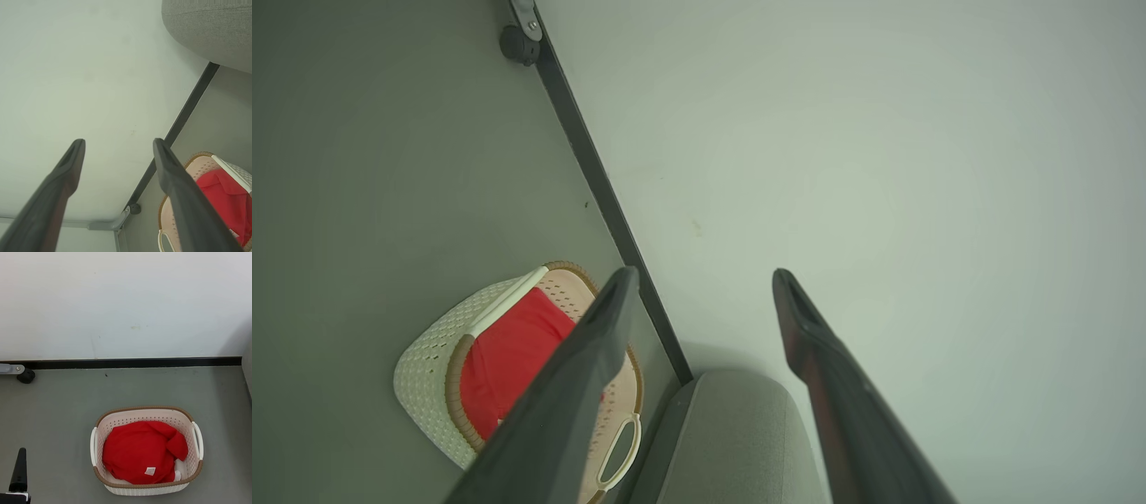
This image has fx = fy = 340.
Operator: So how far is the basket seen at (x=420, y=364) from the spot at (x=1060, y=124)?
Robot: 0.920 m
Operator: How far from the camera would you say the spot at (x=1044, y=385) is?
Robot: 0.660 m
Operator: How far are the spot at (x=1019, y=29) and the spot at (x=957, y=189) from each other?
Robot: 0.234 m
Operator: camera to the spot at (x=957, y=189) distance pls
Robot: 0.552 m
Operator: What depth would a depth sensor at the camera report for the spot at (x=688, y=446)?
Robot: 0.728 m
